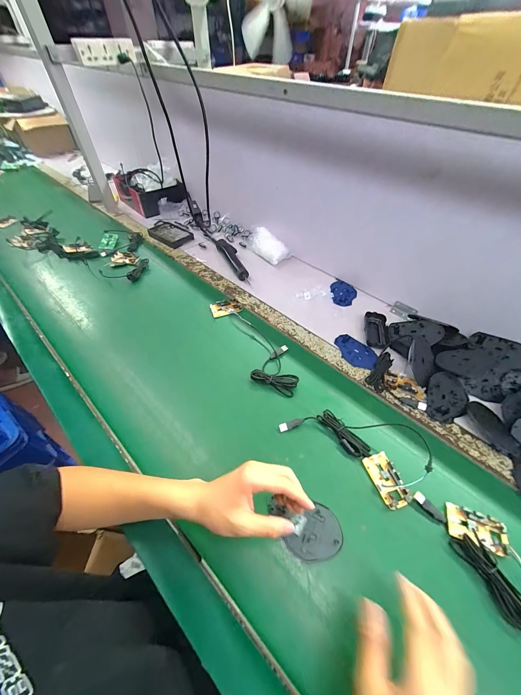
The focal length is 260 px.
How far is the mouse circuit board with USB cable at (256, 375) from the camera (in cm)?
59.2
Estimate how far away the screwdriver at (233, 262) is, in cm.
78.8
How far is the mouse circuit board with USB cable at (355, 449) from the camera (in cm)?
45.1
